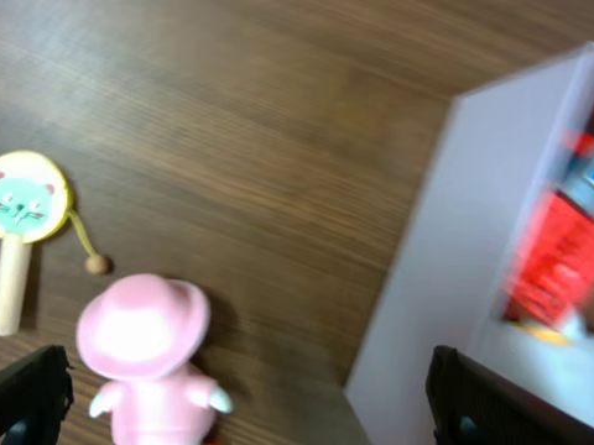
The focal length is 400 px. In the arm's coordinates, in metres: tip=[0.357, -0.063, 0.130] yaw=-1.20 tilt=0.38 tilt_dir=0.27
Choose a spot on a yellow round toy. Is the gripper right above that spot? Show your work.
Yellow round toy: pixel (22, 193)
Spot straight below the gripper: (239, 261)
Offset right in the picture ≈ -0.120 m
Offset up in the picture ≈ 0.039 m
Picture right, in the arm's axes = (cos(yaw), sin(yaw)) = (cos(-1.20), sin(-1.20)) = (0.362, -0.932)
Picture up, in the arm's axes = (-sin(yaw), cos(yaw)) = (0.932, 0.362)
Move = offset right × picture right + offset up × picture up = -0.120 × (0.362, -0.932) + 0.039 × (0.932, 0.362) = (-0.007, 0.126) m
New position = tip + move = (0.357, -0.063) + (-0.007, 0.126) = (0.350, 0.063) m
Length of the move = √((-0.007)² + 0.126²) = 0.126 m
Lined up (within 0.02 m)? 0.126 ≥ 0.02, so no
